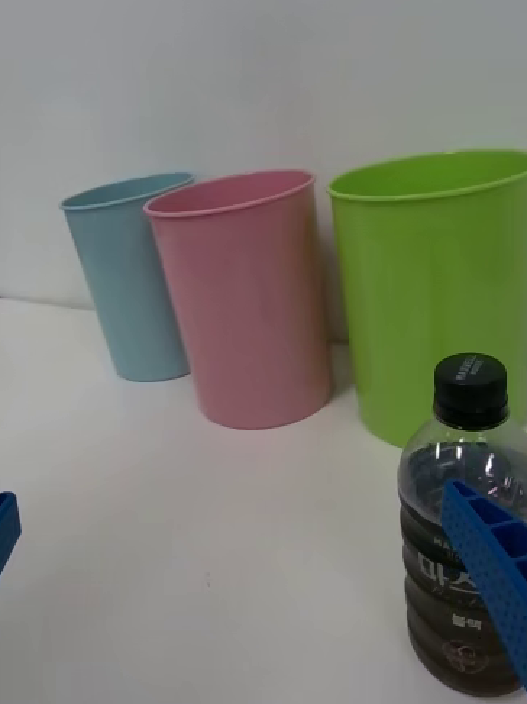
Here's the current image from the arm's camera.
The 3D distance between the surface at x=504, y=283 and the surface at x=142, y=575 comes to 338 mm.
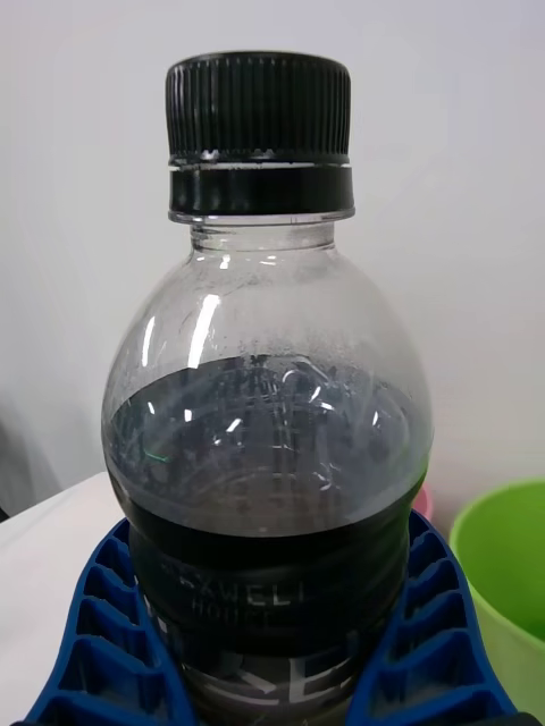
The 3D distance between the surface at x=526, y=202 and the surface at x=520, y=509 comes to 219 mm.
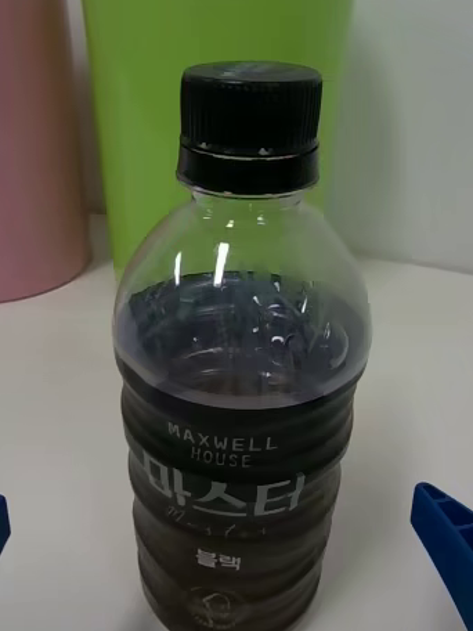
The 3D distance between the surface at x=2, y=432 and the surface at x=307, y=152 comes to 227 mm.
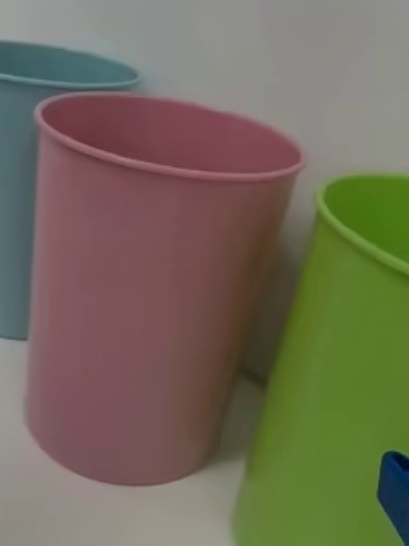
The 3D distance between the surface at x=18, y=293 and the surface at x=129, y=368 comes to 176 mm.
